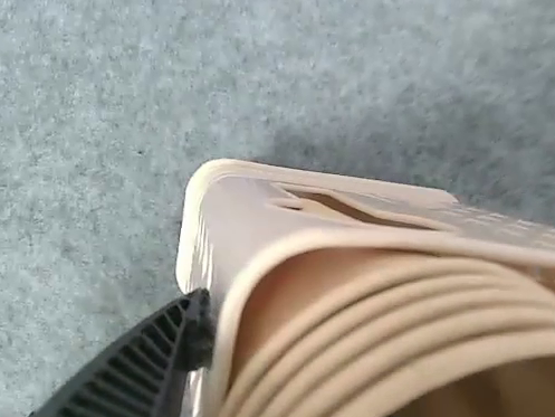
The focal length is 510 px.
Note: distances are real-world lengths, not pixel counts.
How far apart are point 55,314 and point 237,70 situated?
0.19 meters

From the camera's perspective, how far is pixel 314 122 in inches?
11.84

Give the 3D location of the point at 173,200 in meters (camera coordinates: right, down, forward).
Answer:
(-0.065, -0.005, 0.312)

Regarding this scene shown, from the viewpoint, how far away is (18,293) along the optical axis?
32.4 centimetres

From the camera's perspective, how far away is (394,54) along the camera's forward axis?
299 millimetres

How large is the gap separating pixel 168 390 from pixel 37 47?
31.3 centimetres

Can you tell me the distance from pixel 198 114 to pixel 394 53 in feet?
0.40

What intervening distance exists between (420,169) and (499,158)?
1.60 inches

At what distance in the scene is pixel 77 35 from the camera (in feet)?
1.09

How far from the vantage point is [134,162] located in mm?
319

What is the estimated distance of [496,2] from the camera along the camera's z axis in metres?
0.29

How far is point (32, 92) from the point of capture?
1.098 feet

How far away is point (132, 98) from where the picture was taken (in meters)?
0.32

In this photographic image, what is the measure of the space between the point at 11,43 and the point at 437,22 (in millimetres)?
274

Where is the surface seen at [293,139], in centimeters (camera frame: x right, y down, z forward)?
(0.9, -4.1, 30.2)

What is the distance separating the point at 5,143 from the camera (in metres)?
0.33

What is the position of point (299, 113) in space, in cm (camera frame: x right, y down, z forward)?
(1.3, -5.6, 30.3)

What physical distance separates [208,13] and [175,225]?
0.440ft
